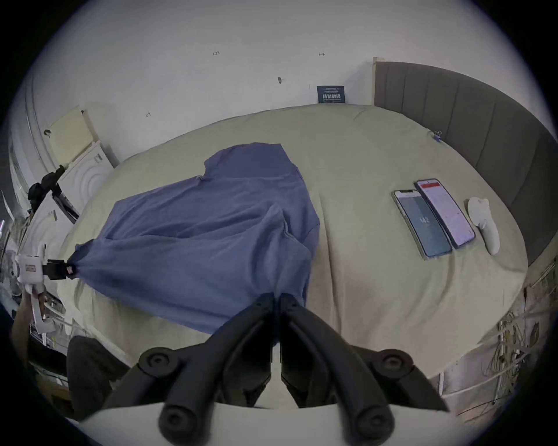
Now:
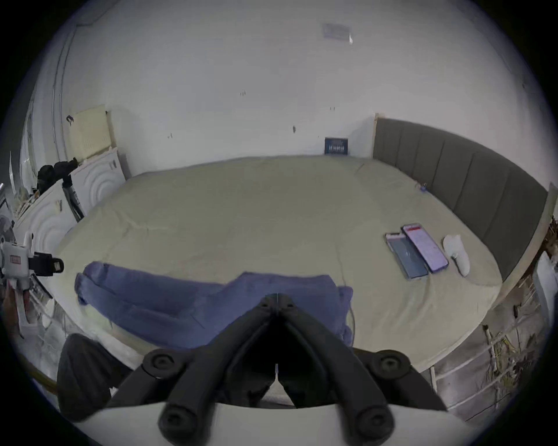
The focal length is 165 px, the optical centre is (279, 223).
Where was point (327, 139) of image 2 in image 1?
[319, 87]
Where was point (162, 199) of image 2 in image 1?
[140, 181]
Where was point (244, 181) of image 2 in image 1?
[222, 143]
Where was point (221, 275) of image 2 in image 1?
hidden
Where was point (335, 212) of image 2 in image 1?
[326, 165]
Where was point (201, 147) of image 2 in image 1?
[182, 117]
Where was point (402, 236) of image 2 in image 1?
[416, 195]
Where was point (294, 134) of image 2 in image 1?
[281, 85]
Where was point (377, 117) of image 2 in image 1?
[376, 61]
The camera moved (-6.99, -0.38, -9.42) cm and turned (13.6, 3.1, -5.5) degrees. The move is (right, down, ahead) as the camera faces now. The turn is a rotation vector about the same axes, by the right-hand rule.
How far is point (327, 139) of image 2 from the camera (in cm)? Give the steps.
Match in image 1: (319, 87)
Lens distortion: too large to triangulate
Depth ≈ 106.4 cm
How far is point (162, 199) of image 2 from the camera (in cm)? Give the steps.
Match in image 1: (140, 181)
Lens distortion: too large to triangulate
Depth ≈ 59.9 cm
